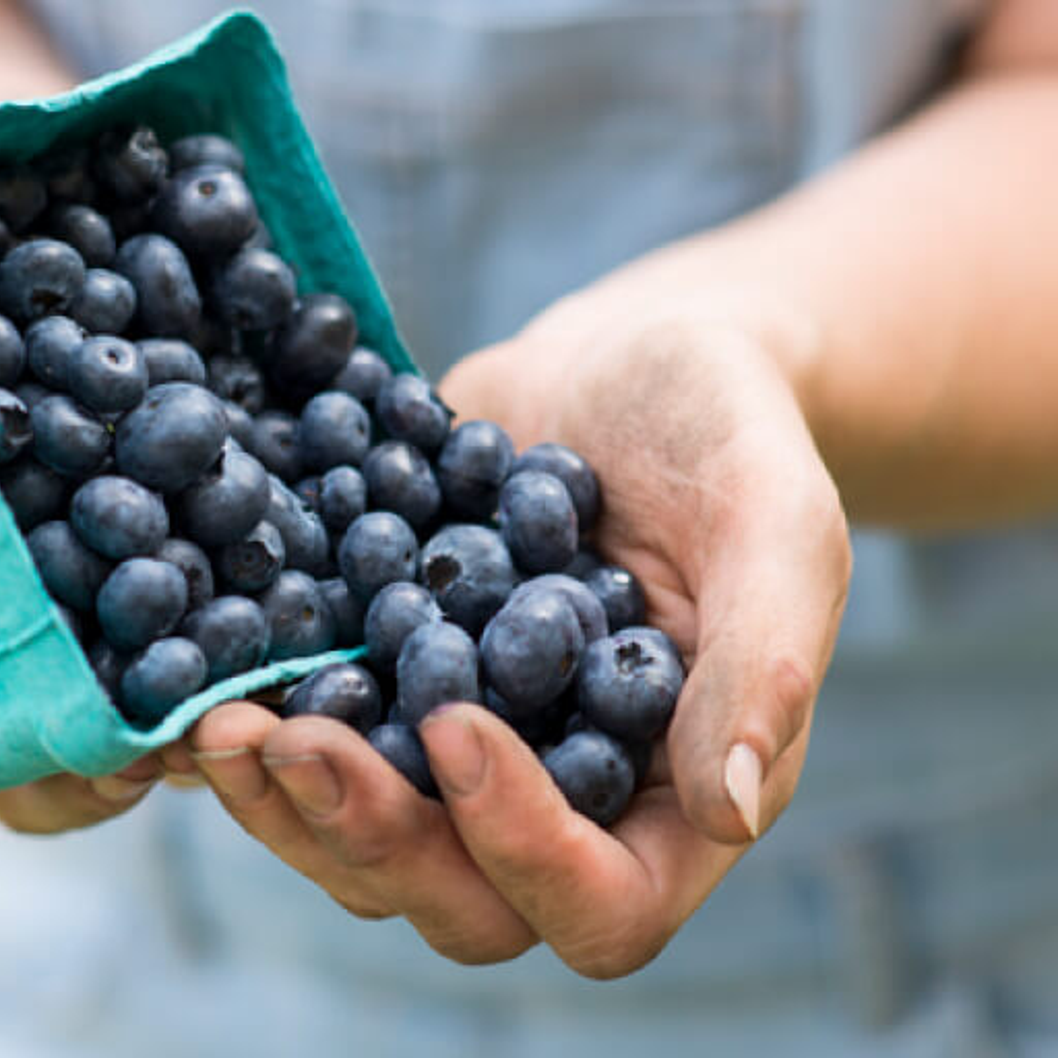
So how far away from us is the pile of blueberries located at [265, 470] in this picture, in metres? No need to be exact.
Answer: 0.44 m or so.
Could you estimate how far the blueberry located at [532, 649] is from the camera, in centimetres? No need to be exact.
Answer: Close to 40 cm.
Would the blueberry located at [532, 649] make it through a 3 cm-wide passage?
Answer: yes
